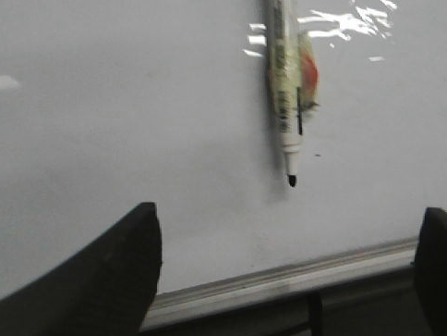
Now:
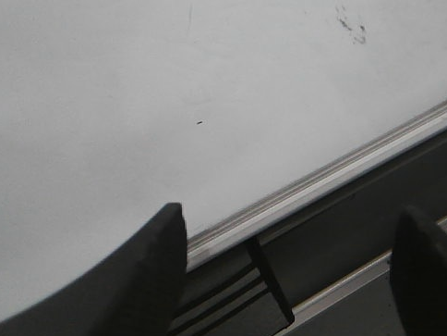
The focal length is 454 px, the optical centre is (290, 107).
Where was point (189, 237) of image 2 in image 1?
[276, 266]
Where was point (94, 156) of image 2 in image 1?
[220, 161]
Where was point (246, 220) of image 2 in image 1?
[333, 267]
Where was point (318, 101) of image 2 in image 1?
[433, 168]
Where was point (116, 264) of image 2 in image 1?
on the gripper
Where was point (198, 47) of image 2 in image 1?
[339, 86]
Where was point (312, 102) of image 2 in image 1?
[428, 167]
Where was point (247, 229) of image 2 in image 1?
[333, 276]
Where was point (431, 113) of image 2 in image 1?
out of view
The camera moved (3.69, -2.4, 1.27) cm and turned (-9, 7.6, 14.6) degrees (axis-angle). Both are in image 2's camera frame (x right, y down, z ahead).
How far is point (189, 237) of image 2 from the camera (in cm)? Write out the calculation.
Match in image 1: (276, 266)
Lens distortion: small
Without the rotation = (276, 266) rotated by (9, -7.6, -14.6) degrees = (248, 197)
Parallax in x = 248 - 189 = 59 px
Pixels from centre = 248 - 290 = -42 px
Depth = (focal length * move right - pixels from centre * move ahead) / parallax = (454 * 3.69 - (-42) * 1.27) / 59 = (1675.26 - (-53.34)) / 59 = 1728.6 / 59 = 29.3 cm
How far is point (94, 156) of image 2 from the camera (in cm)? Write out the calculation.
Match in image 1: (220, 161)
Lens distortion: small
Without the rotation = (220, 161) rotated by (9, -7.6, -14.6) degrees = (165, 115)
Parallax in x = 165 - 94 = 71 px
Pixels from centre = 165 - 290 = -125 px
Depth = (focal length * move right - pixels from centre * move ahead) / parallax = (454 * 3.69 - (-125) * 1.27) / 71 = (1675.26 - (-158.75)) / 71 = 1834.01 / 71 = 25.8 cm
